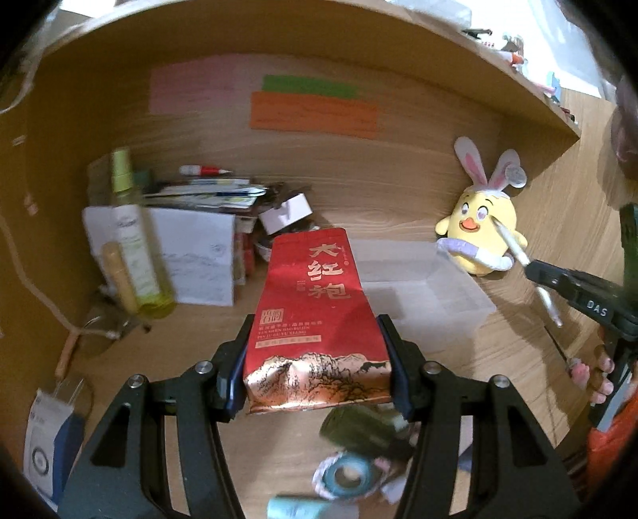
open gripper how much for the red pouch at (315, 311) (mm)?
Around 51 mm
I'm trying to tell which is farther from the camera, the dark green bottle at (363, 429) or the red pouch at (315, 311).
The dark green bottle
Could you estimate how far the yellow plush at (483, 236) is from the camera (mm)?
Around 375 mm
